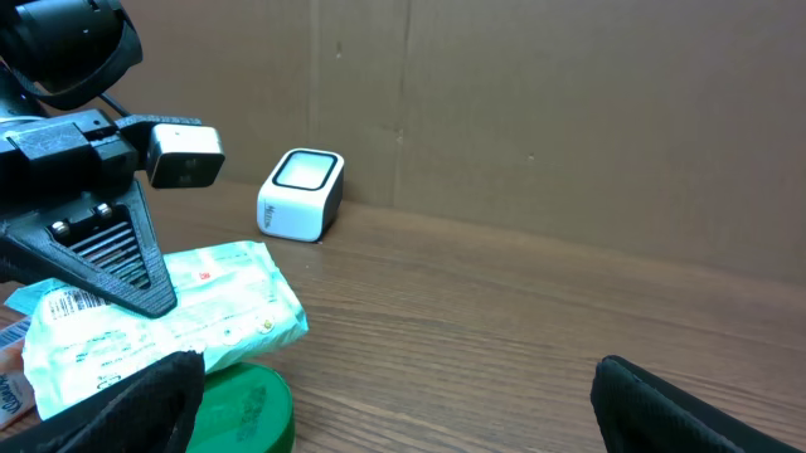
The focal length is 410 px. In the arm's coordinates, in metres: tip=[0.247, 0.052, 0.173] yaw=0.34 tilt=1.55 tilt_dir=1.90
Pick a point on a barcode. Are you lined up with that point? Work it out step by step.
Barcode: at (73, 301)
Where the gripper would land if lowered vertically: below the picture
Offset right in the picture ≈ -0.152 m
Offset up in the picture ≈ 0.089 m
Picture right, in the arm's axes = (cos(yaw), sin(yaw)) = (cos(0.34), sin(0.34)) = (0.943, 0.333)
Picture up, in the arm's axes = (-sin(yaw), cos(yaw)) = (-0.333, 0.943)
Move = offset right × picture right + offset up × picture up = -0.152 × (0.943, 0.333) + 0.089 × (-0.333, 0.943) = (-0.173, 0.033) m
Goal = tip + move = (0.247, 0.052) + (-0.173, 0.033) = (0.074, 0.085) m
Distance to move = √((-0.173)² + 0.033²) = 0.176 m
Lined up (within 0.02 m)? 0.176 ≥ 0.02, so no
